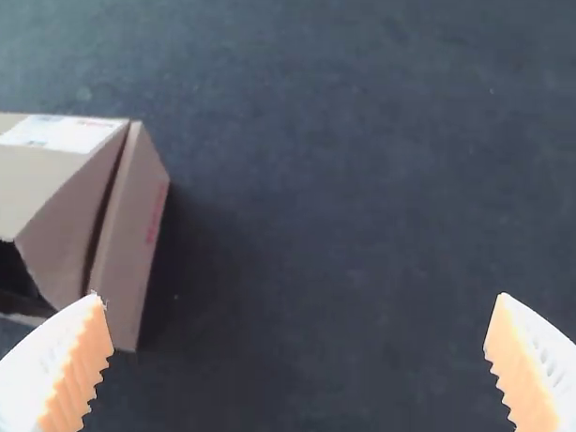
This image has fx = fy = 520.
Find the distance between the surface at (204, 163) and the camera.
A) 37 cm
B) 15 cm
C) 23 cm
A) 37 cm

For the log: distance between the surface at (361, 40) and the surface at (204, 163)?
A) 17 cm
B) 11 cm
A) 17 cm

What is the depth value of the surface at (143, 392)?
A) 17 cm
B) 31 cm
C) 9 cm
B) 31 cm

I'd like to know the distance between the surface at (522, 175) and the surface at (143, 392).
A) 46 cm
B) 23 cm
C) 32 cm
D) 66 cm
C) 32 cm

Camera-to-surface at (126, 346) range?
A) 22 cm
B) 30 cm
B) 30 cm

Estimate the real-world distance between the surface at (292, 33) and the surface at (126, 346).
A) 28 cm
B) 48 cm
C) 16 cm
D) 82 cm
A) 28 cm

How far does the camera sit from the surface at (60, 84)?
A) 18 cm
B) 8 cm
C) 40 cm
C) 40 cm

